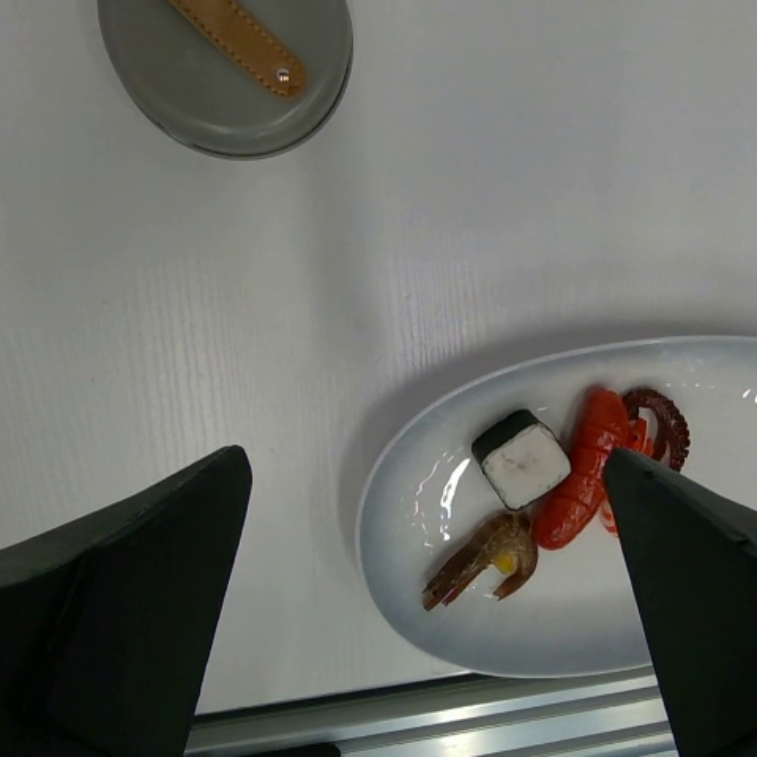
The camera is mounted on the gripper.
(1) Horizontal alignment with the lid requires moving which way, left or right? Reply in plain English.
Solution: Left, as far as I can tell.
